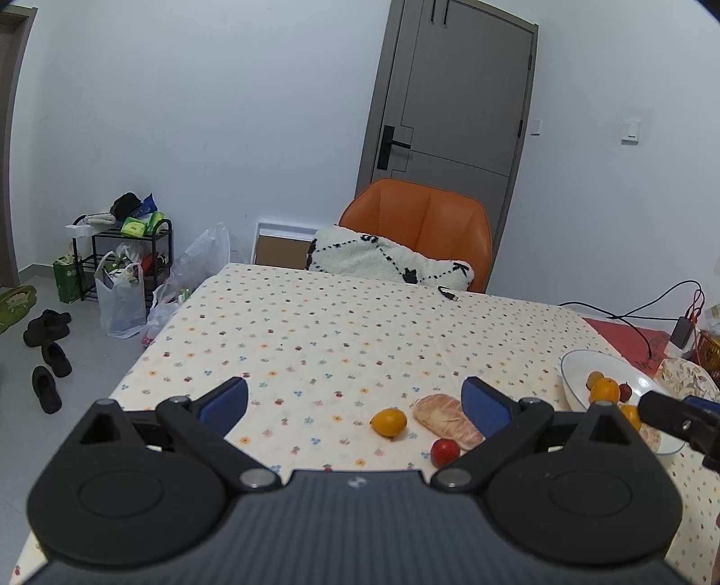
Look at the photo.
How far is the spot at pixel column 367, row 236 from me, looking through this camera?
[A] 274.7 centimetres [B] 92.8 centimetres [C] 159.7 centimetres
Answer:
[B] 92.8 centimetres
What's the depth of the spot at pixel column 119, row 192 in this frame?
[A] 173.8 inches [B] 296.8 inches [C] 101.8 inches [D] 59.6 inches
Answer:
[D] 59.6 inches
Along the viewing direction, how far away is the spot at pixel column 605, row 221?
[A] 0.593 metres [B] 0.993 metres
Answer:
[B] 0.993 metres
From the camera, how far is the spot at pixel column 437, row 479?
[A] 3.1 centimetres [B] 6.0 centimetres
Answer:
[B] 6.0 centimetres
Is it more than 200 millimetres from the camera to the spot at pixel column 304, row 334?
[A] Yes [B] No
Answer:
[A] Yes
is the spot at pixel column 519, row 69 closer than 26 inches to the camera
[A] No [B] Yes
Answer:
[A] No
